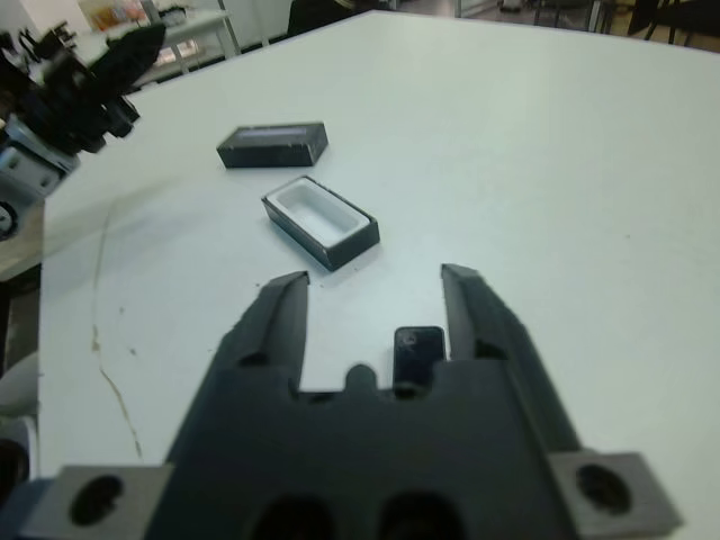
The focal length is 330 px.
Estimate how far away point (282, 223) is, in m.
0.286
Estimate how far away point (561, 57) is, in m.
0.519
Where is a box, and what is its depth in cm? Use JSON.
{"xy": [326, 224], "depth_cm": 28.8}
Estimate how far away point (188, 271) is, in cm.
27.6
